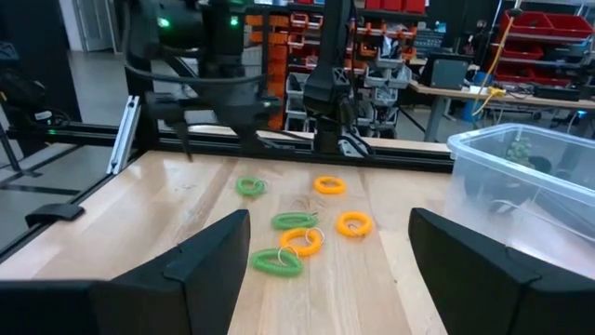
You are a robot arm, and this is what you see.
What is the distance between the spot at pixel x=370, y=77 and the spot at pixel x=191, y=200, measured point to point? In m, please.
1.81 meters
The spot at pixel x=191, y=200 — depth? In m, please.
0.45 meters
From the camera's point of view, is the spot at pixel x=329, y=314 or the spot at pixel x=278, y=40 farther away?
the spot at pixel x=278, y=40
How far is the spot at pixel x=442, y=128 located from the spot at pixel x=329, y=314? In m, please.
3.66 meters
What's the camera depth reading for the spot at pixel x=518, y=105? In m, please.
1.92 meters
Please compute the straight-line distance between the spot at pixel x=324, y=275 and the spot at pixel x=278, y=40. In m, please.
2.30 meters
